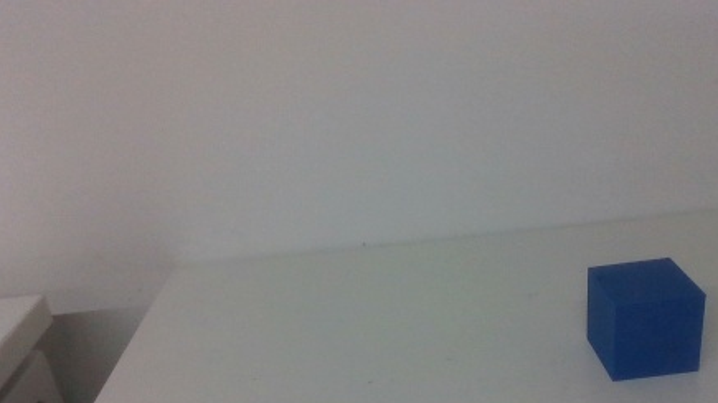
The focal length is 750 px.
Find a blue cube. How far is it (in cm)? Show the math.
Location: (644, 296)
Edge pixels: (588, 325), (704, 311)
Span in the image = √((704 − 588)² + (325 − 311)²) = 117 px
Actual span ≈ 6.9 cm
Depth = focal length × actual span / span in the image = 750 × 6.9 / 117 = 44.2 cm
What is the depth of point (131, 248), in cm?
65.2
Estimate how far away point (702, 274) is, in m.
0.55
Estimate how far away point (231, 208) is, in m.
0.64
